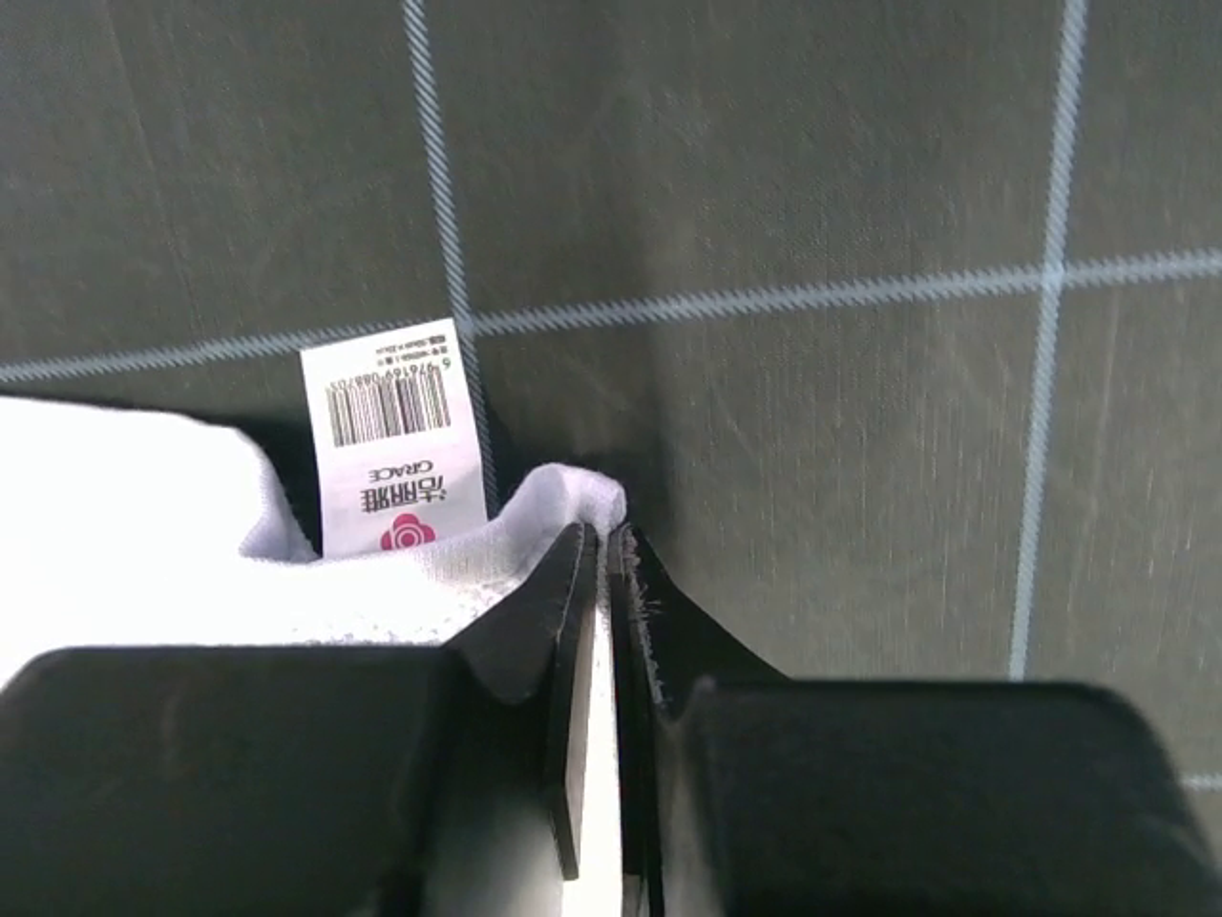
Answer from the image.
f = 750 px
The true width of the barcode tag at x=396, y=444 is 34 millimeters.
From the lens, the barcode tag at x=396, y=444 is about 148 millimeters away.
